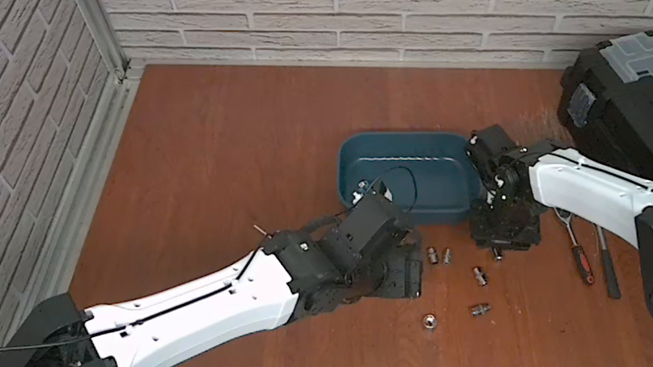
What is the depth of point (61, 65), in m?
1.057
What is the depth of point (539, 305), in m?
0.910
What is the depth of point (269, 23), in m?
1.191
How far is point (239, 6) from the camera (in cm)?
115.4
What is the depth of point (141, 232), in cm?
99.8
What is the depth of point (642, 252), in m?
0.536
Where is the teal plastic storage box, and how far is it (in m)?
(439, 172), 1.078 m
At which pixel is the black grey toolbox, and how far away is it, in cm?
(636, 105), 94.8 cm
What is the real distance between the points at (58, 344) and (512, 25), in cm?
98.4
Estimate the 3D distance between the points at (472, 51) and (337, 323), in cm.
64.3
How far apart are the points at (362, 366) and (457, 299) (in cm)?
18.1
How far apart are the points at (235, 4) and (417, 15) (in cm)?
36.2
